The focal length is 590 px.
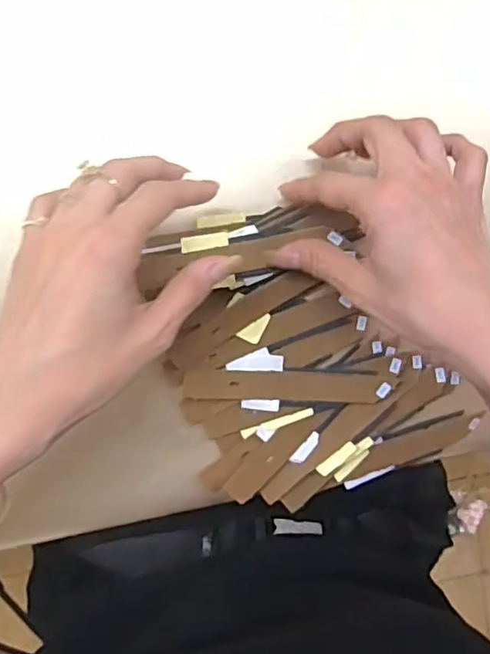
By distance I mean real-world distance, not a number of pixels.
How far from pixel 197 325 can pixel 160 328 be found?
67 millimetres

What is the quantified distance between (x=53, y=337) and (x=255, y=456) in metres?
0.15

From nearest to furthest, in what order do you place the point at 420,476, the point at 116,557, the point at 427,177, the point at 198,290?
the point at 427,177
the point at 198,290
the point at 116,557
the point at 420,476

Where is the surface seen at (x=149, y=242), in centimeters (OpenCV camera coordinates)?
(-5.4, -4.8, 34.0)

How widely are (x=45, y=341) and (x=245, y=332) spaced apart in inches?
5.01

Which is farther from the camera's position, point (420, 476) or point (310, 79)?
point (420, 476)

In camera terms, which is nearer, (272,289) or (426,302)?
(426,302)

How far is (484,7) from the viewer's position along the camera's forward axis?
1.116 feet

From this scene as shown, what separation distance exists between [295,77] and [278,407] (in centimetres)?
19.7

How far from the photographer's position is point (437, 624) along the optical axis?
245 mm

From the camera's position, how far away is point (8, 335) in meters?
0.27

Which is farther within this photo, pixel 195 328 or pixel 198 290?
pixel 195 328

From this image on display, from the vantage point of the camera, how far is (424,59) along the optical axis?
1.119ft

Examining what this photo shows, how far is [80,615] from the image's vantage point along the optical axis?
1.231ft

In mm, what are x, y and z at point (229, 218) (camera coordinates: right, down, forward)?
(-9, -65, 348)

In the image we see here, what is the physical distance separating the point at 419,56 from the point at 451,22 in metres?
0.03

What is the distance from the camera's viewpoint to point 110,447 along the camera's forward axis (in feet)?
1.22

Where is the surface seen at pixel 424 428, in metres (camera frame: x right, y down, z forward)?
(0.113, 0.063, 0.373)

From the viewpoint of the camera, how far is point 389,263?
0.867 ft

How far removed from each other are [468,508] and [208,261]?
25.6cm

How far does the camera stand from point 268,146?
13.70 inches

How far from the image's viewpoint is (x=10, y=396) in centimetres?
25.9

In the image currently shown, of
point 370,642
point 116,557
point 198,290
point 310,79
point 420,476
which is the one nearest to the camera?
point 370,642
